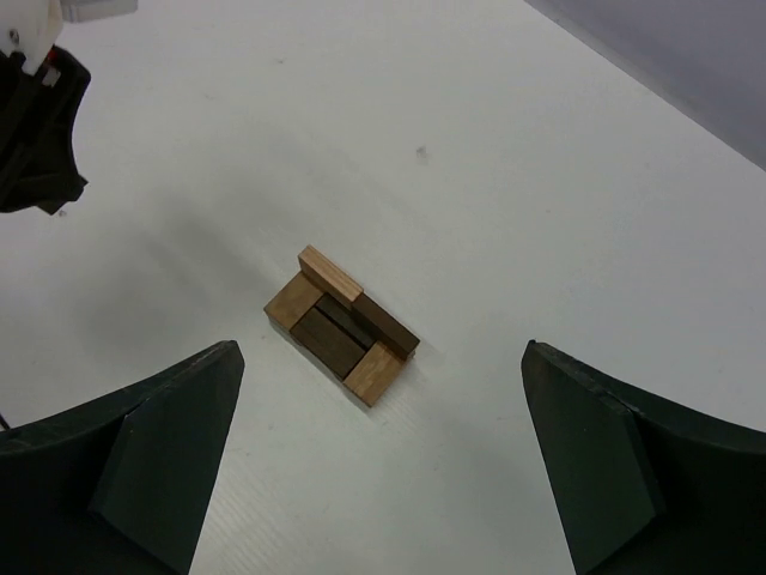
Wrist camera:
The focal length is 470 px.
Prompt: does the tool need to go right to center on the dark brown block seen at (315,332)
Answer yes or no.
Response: No

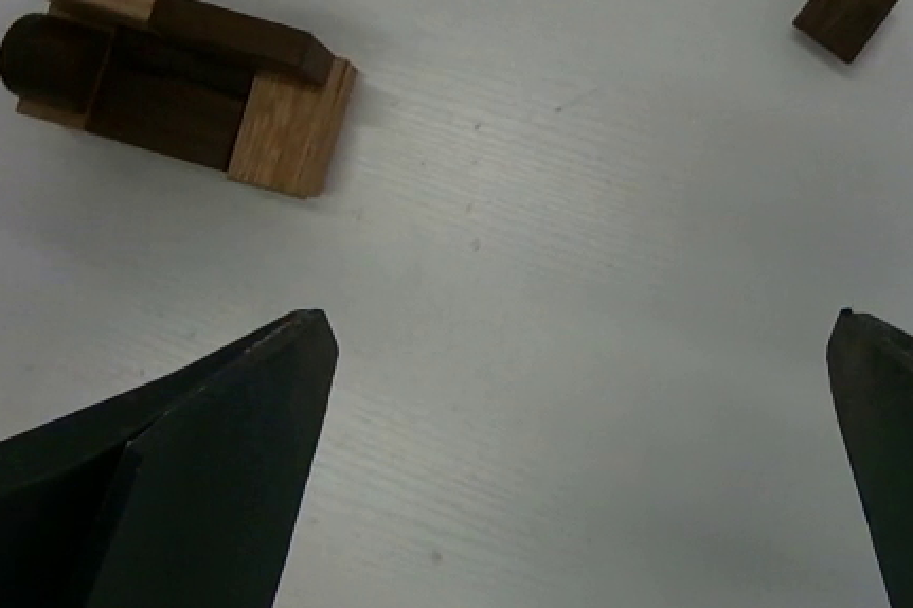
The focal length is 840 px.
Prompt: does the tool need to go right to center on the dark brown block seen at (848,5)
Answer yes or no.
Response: Yes

